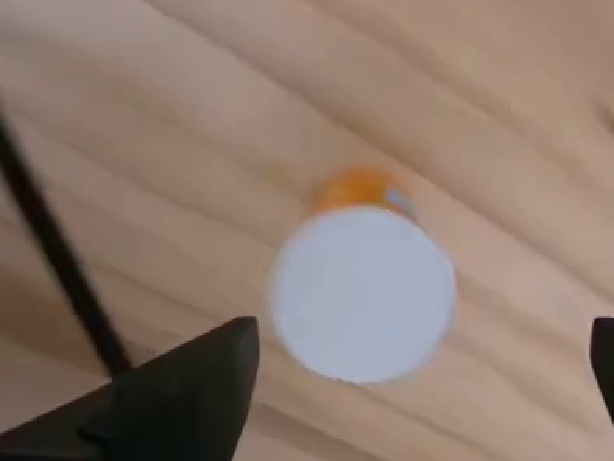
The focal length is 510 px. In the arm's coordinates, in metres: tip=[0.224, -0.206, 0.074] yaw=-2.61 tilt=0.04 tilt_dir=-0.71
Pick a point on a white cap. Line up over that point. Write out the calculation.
White cap: at (363, 274)
Spot straight below the gripper: (427, 308)
Offset right in the image ~ -0.015 m
Offset up in the image ~ 0.008 m
Image right, in the arm's axes = (cos(yaw), sin(yaw)) = (cos(-2.61), sin(-2.61)) = (-0.862, -0.507)
Image up, in the arm's axes = (-sin(yaw), cos(yaw)) = (0.507, -0.862)
Move = offset right * image right + offset up * image up = -0.015 * (-0.862, -0.507) + 0.008 * (0.507, -0.862) = (0.017, 0.001) m
New position = tip + move = (0.224, -0.206) + (0.017, 0.001) = (0.241, -0.205) m
Distance to move = sqrt(0.017**2 + 0.001**2) = 0.017 m
Already lined up (within 0.02 m)? 0.017 < 0.02, so yes
